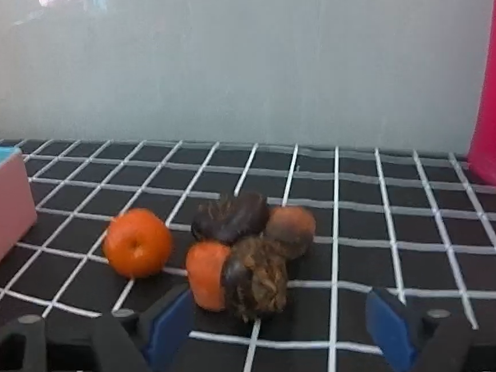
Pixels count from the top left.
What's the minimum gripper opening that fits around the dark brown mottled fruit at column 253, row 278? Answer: 3.1 centimetres
